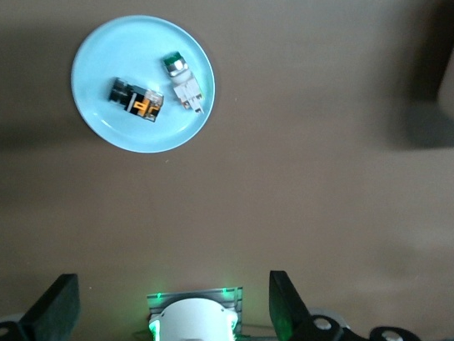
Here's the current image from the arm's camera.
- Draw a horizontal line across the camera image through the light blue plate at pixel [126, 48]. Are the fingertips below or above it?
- below
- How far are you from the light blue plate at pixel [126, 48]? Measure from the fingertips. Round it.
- roughly 32 cm
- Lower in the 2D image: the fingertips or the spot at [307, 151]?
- the fingertips
